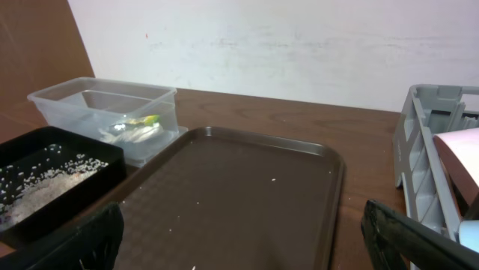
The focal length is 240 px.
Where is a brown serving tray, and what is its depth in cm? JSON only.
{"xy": [230, 199], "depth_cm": 33.8}
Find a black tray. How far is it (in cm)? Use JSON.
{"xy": [24, 153], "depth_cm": 48.3}
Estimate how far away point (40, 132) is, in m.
0.500
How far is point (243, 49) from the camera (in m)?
0.627
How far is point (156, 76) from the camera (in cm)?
81.1
